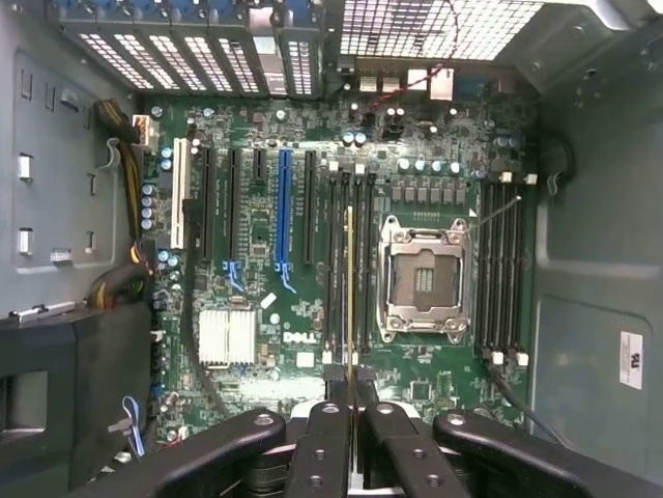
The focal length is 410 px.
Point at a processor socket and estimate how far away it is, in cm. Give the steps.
Location: (425, 261)
Edges: (422, 332), (425, 228)
Apparent span = √((425 − 422)² + (332 − 228)²) = 104 px
Physical span ≈ 8.5 cm
Depth = focal length × physical span / apparent span = 410 × 8.5 / 104 = 33.5 cm
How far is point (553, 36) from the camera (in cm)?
23.9
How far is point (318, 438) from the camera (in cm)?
9.1
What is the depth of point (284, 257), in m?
0.325
